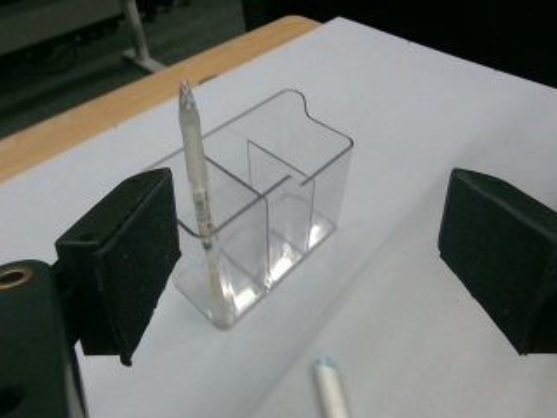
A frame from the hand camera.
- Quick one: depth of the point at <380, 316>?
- about 10.1 inches
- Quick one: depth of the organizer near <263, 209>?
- about 7.9 inches
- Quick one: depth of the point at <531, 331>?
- about 3.0 inches
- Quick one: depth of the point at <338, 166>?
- about 9.6 inches
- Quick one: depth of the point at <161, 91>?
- about 19.0 inches
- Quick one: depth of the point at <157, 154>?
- about 14.7 inches
